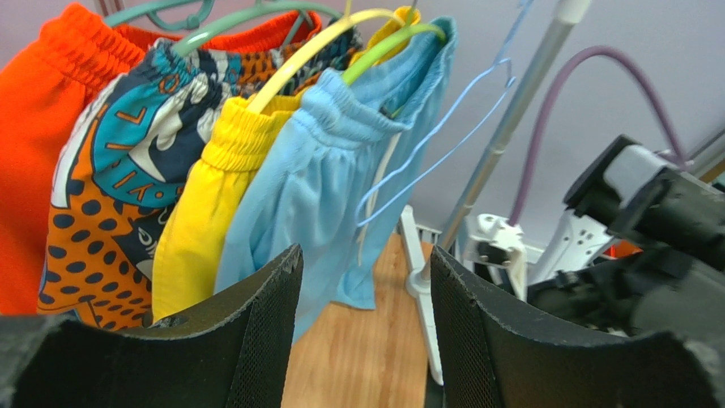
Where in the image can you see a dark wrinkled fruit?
Not in this picture.
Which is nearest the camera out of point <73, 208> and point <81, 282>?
Point <73, 208>.
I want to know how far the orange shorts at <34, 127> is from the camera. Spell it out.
Twenty-five centimetres.
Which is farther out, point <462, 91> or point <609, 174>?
Point <462, 91>.
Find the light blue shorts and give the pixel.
<315, 170>
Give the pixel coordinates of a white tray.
No white tray visible.
